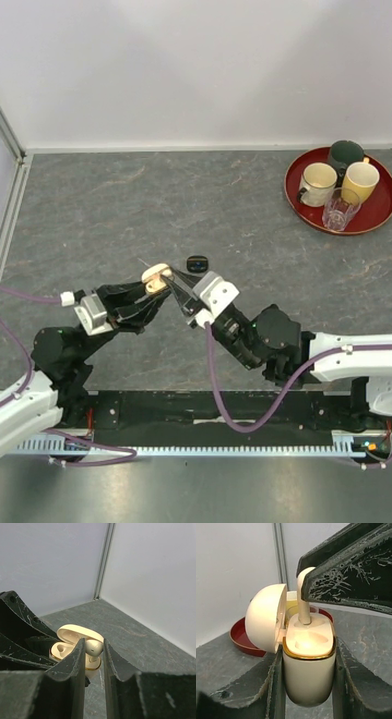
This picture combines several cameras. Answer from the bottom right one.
So how far away from us is the curved cream-white earbud at (304, 607) in this picture? about 127 millimeters
The point at (357, 563) vs the point at (346, 707): how much deeper into the scene is the first? about 35 millimeters
Is the point at (213, 580) located more distant from the camera compared to the point at (318, 687)? yes
What's the distance to the charging case at (309, 665) from the camera position? about 113 millimeters
Estimate the camera's range to the point at (205, 592). about 801 millimeters
